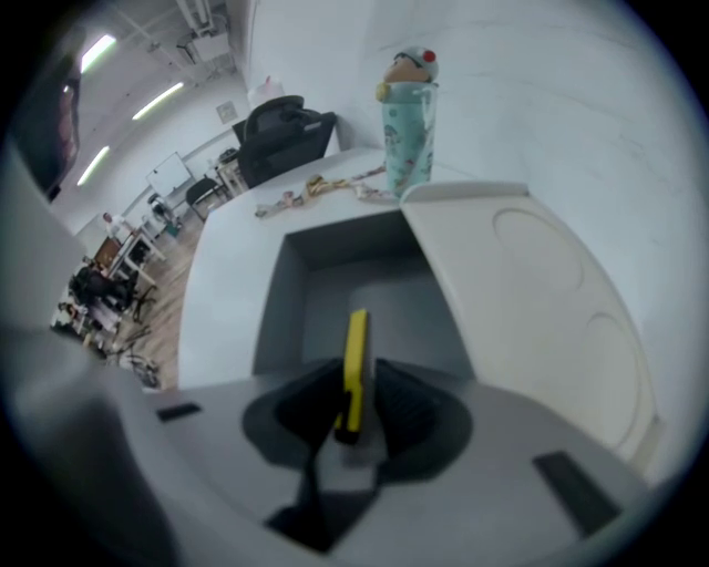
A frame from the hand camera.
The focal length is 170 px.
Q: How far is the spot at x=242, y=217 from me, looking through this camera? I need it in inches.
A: The spot at x=242, y=217 sits about 12.5 inches away.
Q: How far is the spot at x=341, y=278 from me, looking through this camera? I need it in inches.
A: Looks like 6.6 inches.
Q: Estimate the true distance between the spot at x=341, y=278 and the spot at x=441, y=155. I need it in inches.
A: It's about 15.2 inches.
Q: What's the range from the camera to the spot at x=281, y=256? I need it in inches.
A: The spot at x=281, y=256 sits about 5.0 inches away.
